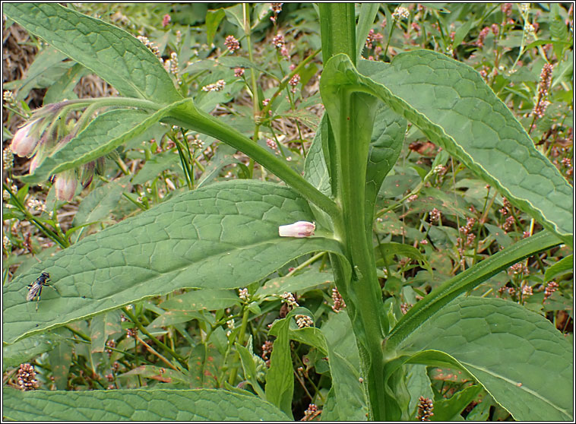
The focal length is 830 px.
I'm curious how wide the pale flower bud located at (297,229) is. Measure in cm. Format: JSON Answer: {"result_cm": 0.6}
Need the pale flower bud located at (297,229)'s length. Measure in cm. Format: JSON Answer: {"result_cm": 1.5}
